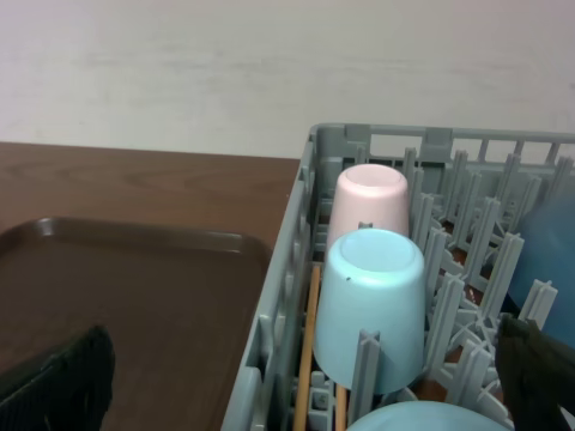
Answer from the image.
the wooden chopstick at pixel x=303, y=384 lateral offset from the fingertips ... 0.4cm to the right
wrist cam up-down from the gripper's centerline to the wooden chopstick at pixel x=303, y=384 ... 13.4cm down
